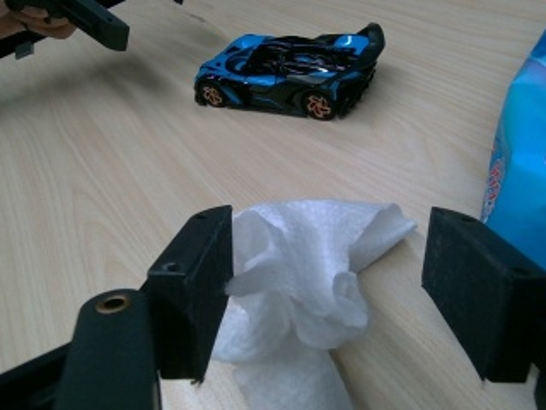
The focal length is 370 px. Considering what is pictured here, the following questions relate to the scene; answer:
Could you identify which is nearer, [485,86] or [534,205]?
[534,205]

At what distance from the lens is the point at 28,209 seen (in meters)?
0.262

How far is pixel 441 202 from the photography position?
180mm

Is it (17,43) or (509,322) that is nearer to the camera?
(509,322)

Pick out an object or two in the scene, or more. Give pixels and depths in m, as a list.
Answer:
- wipe (307, 263): 0.125 m

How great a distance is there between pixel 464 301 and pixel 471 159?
0.137 m

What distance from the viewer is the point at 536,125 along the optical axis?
0.405ft

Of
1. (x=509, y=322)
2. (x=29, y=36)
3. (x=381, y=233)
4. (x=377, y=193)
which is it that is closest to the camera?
(x=509, y=322)

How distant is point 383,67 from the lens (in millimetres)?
269

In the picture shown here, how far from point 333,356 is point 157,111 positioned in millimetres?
240

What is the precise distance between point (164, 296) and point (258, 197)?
0.147 metres

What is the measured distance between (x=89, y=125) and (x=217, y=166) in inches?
5.80

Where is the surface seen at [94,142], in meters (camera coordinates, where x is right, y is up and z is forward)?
(-0.140, 0.049, 0.299)

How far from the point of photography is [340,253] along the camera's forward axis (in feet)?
0.467

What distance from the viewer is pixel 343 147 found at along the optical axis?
0.224 meters

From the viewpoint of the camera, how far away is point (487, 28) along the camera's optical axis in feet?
0.884

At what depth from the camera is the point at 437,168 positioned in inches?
7.69

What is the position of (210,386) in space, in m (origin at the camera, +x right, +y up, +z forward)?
(-0.025, -0.074, 0.152)
